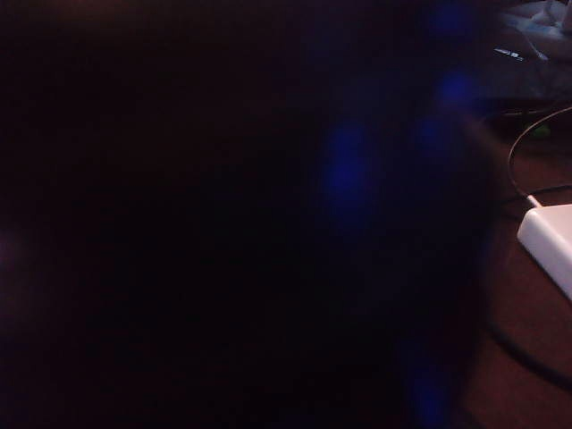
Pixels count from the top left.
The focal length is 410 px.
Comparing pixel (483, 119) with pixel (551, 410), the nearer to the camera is pixel (551, 410).
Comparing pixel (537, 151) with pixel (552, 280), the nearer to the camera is pixel (552, 280).
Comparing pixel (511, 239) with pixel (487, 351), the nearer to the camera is pixel (487, 351).
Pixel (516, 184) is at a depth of 13.6 inches.
